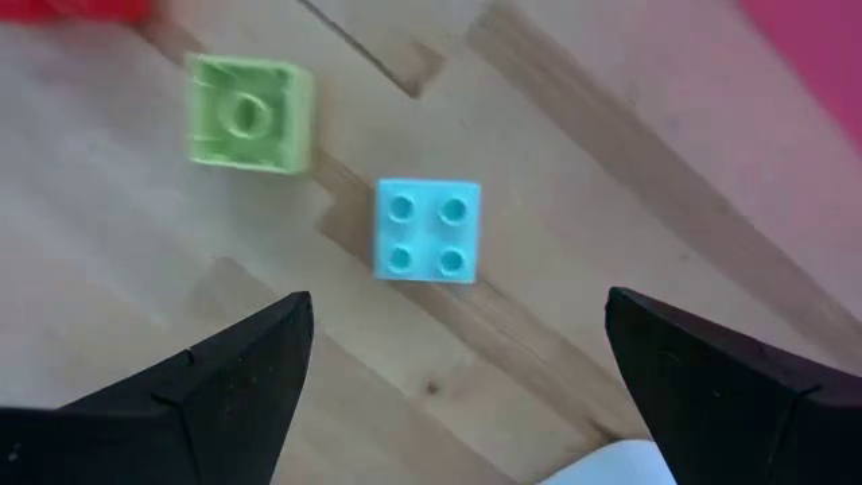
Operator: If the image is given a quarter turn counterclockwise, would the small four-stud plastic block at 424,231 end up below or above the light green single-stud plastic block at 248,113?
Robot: above
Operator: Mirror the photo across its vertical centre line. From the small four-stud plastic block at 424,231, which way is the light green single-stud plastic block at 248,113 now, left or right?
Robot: right
